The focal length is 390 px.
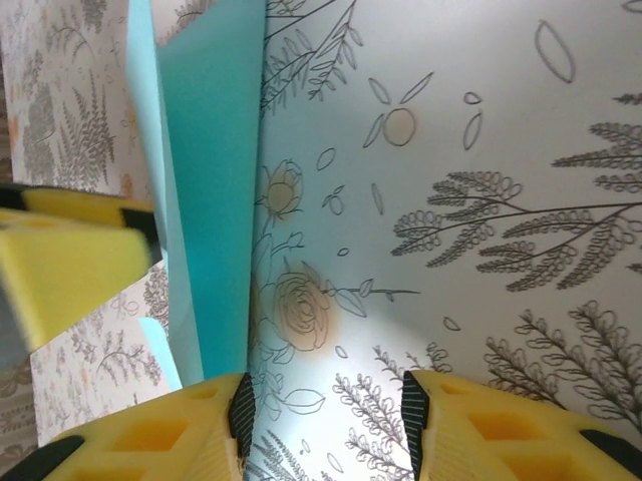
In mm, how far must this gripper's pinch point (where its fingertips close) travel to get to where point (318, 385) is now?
33

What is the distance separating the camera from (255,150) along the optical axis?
0.134 meters

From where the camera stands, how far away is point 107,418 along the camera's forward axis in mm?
69

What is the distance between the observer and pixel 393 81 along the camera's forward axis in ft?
0.316

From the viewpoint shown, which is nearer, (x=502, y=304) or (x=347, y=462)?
(x=502, y=304)

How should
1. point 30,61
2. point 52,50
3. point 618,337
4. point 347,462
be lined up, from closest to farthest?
point 618,337, point 347,462, point 52,50, point 30,61

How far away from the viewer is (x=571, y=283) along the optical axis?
7.3 centimetres

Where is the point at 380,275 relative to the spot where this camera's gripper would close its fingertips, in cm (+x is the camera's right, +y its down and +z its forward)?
(1.4, -2.6, 1.0)

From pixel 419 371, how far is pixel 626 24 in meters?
0.074

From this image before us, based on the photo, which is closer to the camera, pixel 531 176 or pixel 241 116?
pixel 531 176

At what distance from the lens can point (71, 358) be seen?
0.358 meters

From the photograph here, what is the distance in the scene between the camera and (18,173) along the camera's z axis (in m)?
0.473

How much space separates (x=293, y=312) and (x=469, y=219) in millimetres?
67

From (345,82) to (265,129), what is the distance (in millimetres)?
37

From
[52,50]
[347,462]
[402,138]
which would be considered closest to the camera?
[402,138]

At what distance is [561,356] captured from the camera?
75mm

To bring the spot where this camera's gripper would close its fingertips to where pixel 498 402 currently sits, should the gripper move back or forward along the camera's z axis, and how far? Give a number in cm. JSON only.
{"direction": "back", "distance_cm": 2.1}

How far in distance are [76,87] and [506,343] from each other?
12.59 inches

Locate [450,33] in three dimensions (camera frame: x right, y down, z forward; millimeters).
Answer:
(28, -45, 85)

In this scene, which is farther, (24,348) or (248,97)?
(248,97)

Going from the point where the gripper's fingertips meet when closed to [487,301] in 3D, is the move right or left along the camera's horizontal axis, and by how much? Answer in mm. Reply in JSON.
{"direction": "right", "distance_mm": 34}

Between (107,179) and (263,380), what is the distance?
0.586 feet

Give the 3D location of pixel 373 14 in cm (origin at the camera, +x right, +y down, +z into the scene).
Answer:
(1.3, -5.7, 9.9)

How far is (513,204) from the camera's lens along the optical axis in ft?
0.259

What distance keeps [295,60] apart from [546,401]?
0.111m

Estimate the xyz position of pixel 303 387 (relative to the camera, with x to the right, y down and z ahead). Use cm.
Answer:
(-0.7, 4.9, 12.9)

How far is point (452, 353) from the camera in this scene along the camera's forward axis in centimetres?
9.1
